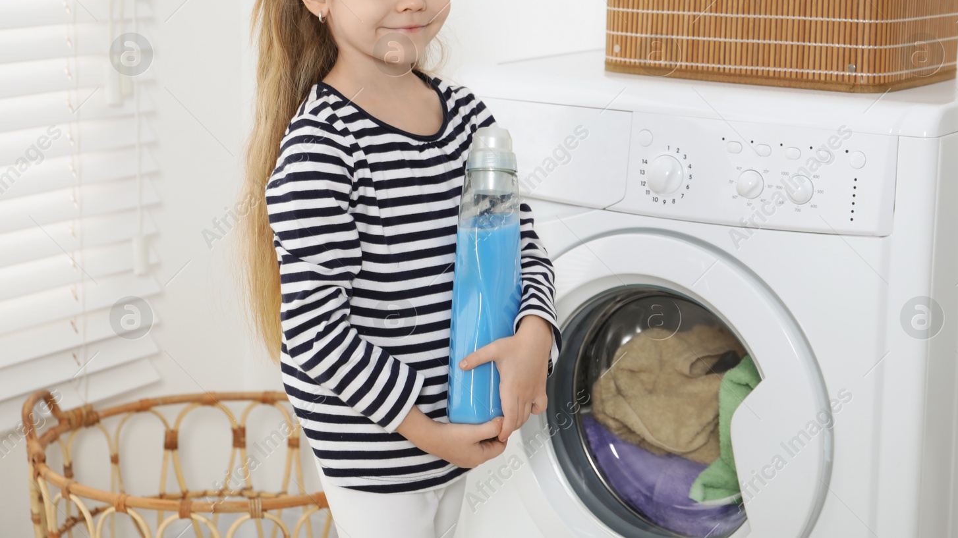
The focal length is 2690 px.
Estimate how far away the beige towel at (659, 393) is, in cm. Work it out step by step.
Edge pixels: (593, 385), (718, 417)
True span: about 15.6 cm
Apparent span = sqrt((718 - 593)^2 + (417 - 385)^2) = 129 px
Distance from the camera = focal length * true span / apparent span = 2690 * 15.6 / 129 = 325.3 cm
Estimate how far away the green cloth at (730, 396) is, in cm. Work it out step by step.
Edge pixels: (744, 356), (718, 504)
True span: about 17.8 cm
Apparent span = sqrt((744 - 718)^2 + (504 - 356)^2) = 150 px
Distance from the camera = focal length * true span / apparent span = 2690 * 17.8 / 150 = 319.2 cm
